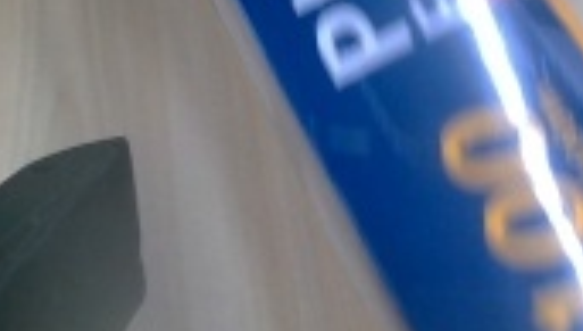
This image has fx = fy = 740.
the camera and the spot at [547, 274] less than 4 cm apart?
no

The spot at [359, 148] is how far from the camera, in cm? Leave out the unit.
8.9

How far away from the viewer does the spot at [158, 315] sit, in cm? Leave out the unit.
23.6

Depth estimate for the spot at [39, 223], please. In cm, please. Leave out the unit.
7.8

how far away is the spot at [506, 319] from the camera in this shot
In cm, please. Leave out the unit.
8.0

